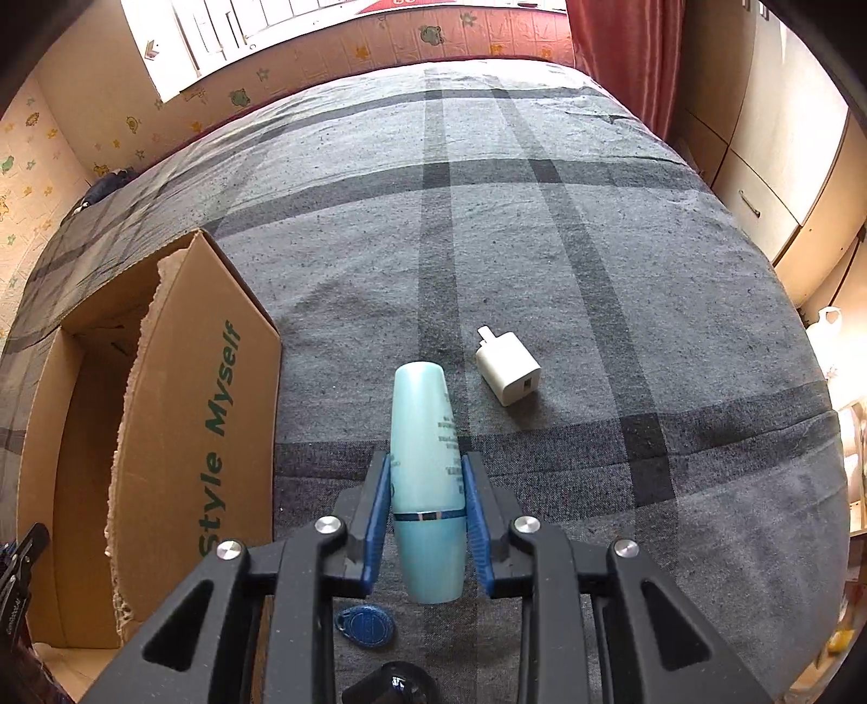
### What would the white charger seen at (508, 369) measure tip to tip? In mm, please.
49

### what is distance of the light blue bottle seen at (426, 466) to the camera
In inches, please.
4.2

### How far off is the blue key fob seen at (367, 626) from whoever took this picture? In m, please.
0.139

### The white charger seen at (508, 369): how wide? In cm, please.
2.9

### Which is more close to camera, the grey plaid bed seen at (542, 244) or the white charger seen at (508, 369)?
white charger

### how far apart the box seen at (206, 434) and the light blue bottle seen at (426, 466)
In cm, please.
10.8

